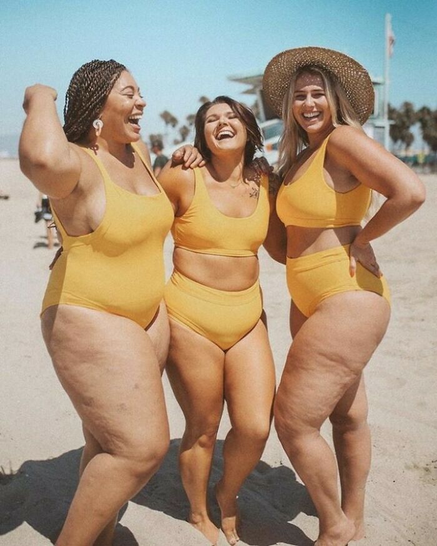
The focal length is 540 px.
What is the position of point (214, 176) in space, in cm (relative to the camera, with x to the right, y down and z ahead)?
(-2, -55, 308)

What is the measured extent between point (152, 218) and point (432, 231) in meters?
10.8

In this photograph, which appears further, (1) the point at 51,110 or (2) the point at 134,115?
(2) the point at 134,115

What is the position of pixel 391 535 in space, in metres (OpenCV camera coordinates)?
(1.01, 1.54, 3.16)

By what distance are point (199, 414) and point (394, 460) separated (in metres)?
1.76

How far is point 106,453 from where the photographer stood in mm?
2348

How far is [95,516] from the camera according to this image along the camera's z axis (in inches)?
91.7

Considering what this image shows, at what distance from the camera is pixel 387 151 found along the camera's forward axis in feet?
8.64

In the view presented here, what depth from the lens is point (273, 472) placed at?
3850 millimetres

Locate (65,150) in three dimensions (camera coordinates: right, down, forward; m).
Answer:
(-0.58, -0.47, 2.05)

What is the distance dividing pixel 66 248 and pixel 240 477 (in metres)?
1.61

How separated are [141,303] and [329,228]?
41.0 inches

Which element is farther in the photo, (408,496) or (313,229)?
(408,496)

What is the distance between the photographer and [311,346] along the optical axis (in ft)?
8.77

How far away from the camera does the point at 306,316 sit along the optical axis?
296 centimetres

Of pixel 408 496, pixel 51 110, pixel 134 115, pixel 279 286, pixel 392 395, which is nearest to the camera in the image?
pixel 51 110

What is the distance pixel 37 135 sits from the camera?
6.59 ft

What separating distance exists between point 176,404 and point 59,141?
3.20 metres

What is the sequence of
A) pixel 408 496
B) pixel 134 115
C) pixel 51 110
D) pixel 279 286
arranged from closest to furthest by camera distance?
pixel 51 110
pixel 134 115
pixel 408 496
pixel 279 286

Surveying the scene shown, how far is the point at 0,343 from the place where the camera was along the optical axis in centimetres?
584

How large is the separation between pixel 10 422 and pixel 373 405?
2997 mm

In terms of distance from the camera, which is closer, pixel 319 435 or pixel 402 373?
pixel 319 435

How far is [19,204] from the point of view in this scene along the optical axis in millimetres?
19906
